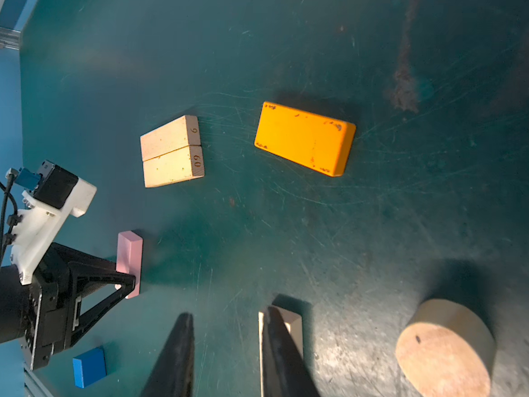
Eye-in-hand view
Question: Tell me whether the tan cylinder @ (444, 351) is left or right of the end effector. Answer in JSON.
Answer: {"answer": "right"}

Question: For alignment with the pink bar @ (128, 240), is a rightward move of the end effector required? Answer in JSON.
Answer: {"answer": false}

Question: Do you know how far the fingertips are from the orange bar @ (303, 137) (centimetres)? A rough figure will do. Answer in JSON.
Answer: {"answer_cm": 11}

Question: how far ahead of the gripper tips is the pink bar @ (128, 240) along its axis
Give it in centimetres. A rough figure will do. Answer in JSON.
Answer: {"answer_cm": 19}

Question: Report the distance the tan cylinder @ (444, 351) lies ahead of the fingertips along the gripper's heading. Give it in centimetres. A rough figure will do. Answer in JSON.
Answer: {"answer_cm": 1}

